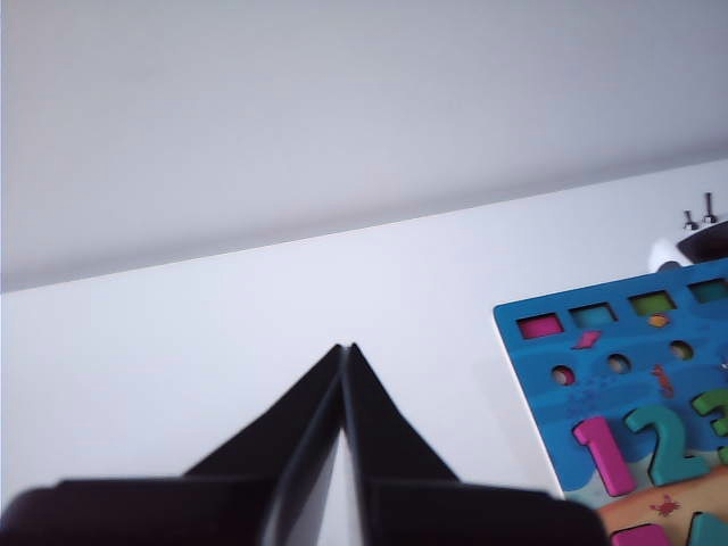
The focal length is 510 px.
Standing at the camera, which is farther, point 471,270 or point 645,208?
point 645,208

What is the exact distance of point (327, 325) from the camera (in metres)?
0.479

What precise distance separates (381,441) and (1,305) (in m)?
0.618

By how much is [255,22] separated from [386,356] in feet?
1.016

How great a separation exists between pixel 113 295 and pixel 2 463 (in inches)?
7.47

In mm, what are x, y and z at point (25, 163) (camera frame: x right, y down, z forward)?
(-323, -103, 481)

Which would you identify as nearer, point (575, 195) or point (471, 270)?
point (471, 270)

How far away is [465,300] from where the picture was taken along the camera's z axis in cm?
47.9

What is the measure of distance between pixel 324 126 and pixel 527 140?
21.7 centimetres

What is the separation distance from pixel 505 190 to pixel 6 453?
1.748 feet

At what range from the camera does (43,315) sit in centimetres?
53.0

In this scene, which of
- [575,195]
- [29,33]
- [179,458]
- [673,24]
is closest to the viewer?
[179,458]

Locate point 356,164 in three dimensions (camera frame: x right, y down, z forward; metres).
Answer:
(-0.018, -0.116, 0.543)

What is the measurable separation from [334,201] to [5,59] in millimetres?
314

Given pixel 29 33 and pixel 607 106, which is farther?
pixel 607 106

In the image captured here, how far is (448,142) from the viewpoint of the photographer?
0.543 meters

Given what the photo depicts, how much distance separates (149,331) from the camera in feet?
1.631

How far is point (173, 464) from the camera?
387 millimetres

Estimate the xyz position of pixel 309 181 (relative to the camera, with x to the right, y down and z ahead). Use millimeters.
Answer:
(-67, -98, 545)

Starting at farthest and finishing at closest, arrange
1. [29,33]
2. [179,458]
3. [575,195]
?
[575,195] → [29,33] → [179,458]

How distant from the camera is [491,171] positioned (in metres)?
0.570

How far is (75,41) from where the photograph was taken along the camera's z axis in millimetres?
433

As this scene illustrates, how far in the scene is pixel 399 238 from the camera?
56.9cm
